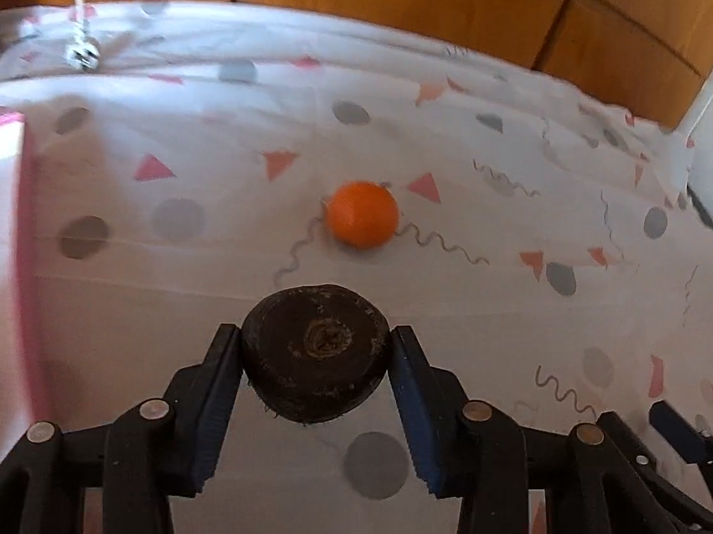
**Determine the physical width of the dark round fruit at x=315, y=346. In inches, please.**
1.6 inches

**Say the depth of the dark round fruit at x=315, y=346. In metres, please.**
0.101 metres

